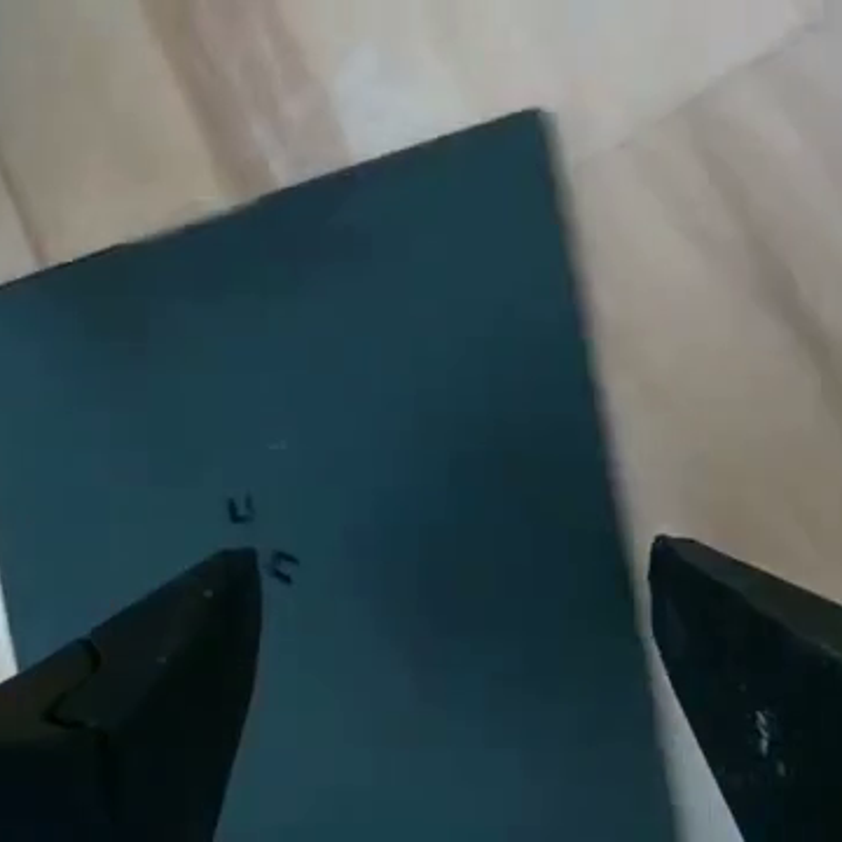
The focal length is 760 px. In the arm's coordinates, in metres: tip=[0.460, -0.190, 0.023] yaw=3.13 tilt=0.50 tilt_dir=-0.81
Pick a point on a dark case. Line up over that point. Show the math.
Dark case: at (328, 588)
Spot straight below the gripper: (474, 547)
Error right in the image ≈ -0.027 m
Error up in the image ≈ -0.008 m
Image right, in the arm's axes = (cos(yaw), sin(yaw)) = (cos(3.13), sin(3.13)) = (-1.000, 0.012)
Image up, in the arm's axes = (-sin(yaw), cos(yaw)) = (-0.012, -1.000)
Move = error right × image right + error up × image up = -0.027 × (-1.000, 0.012) + (-0.008) × (-0.012, -1.000) = (0.027, 0.008) m
Target = tip + move = (0.460, -0.190) + (0.027, 0.008) = (0.487, -0.182) m
Length of the move = √(0.027² + 0.008²) = 0.028 m
Already lined up (within 0.02 m)? 0.028 ≥ 0.02, so no
